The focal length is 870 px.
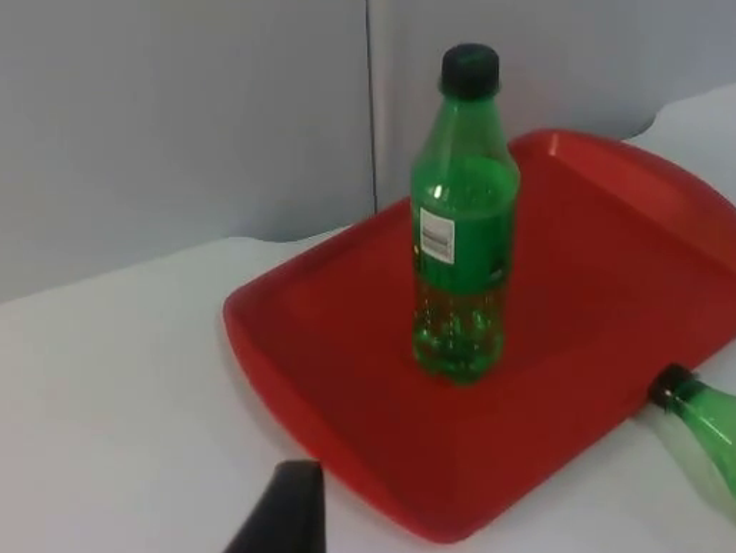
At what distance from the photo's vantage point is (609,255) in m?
0.687

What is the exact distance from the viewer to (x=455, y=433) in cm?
57.2

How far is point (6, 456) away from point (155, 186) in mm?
218

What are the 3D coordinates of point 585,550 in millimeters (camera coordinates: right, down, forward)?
(127, 160, 518)

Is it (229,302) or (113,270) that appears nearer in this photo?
(229,302)

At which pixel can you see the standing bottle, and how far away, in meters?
(463, 229), 0.491 meters

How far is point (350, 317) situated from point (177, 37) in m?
0.230

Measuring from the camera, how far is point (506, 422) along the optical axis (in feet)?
1.897

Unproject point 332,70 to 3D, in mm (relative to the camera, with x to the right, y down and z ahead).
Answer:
(-27, -153, 651)

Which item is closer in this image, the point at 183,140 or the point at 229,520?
the point at 229,520

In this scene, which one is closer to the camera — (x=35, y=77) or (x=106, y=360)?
(x=35, y=77)

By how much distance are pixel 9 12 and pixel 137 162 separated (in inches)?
5.60

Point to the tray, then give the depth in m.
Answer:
(600, 250), 0.689 m

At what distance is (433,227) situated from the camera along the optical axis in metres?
0.499

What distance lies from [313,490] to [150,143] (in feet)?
1.852

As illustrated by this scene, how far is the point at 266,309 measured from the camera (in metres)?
0.649

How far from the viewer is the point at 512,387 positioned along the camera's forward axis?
59.7 cm

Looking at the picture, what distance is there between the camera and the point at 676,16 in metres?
0.756

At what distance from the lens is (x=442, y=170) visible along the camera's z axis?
482 mm
